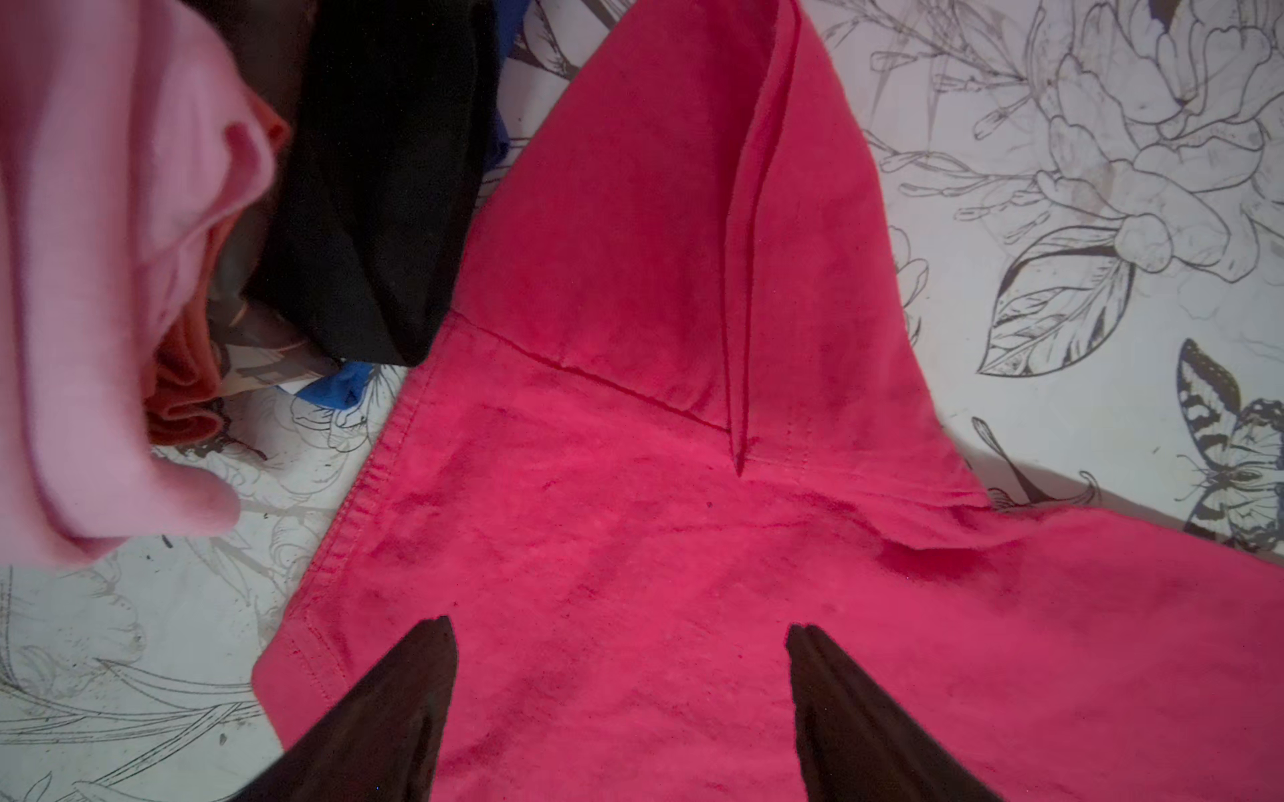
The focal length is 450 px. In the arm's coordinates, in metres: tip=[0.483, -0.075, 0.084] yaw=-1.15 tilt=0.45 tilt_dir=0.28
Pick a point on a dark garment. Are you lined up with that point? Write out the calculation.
Dark garment: at (358, 265)
Where the gripper would land: (609, 538)
Gap right in the image ~ -0.072 m
Gap up in the image ~ 0.084 m
Image right, in the arm's axes = (cos(yaw), sin(yaw)) = (cos(-1.15), sin(-1.15)) = (0.408, -0.913)
Image up, in the arm's axes = (-sin(yaw), cos(yaw)) = (0.913, 0.408)
Move = gap right * image right + gap up * image up = -0.072 * (0.408, -0.913) + 0.084 * (0.913, 0.408) = (0.047, 0.100) m
New position = tip + move = (0.483, -0.075) + (0.047, 0.100) = (0.530, 0.025) m
Length of the move = sqrt(0.047**2 + 0.100**2) = 0.110 m
Lined up (within 0.02 m)? 0.110 >= 0.02, so no
